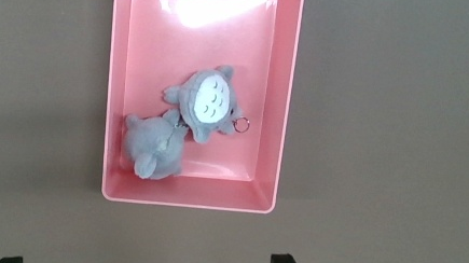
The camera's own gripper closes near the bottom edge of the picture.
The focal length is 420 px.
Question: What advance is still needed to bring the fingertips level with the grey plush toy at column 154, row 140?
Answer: 44.1 cm

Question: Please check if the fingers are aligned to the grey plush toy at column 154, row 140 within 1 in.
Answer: no

